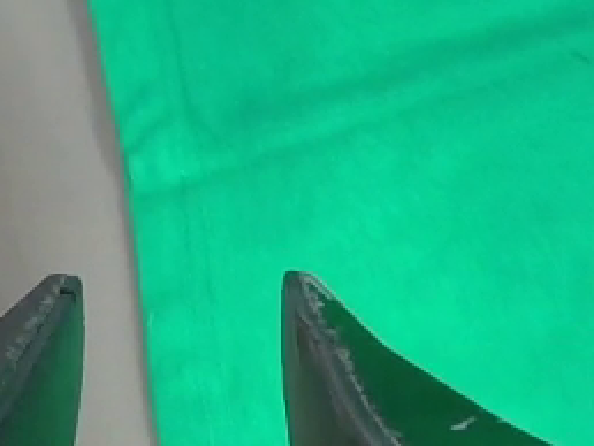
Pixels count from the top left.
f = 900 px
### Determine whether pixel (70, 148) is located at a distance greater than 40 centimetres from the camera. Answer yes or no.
no

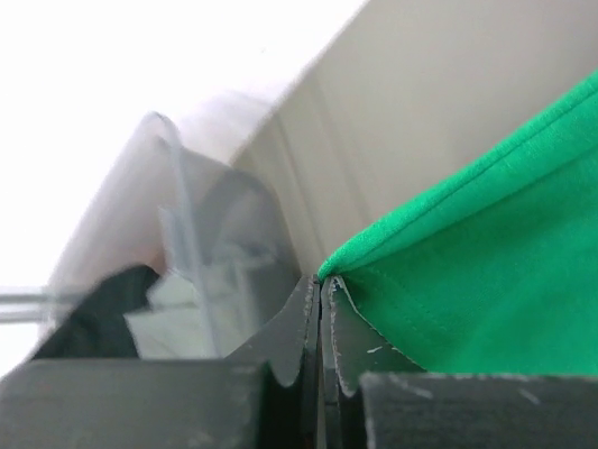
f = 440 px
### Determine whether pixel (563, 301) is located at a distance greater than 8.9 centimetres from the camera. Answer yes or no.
yes

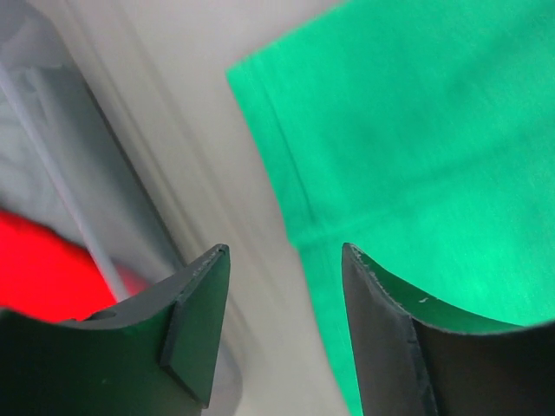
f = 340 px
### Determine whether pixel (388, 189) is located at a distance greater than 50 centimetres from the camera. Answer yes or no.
no

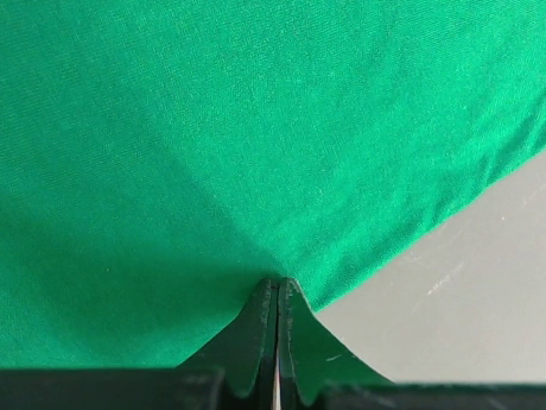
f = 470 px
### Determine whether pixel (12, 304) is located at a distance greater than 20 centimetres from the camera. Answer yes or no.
no

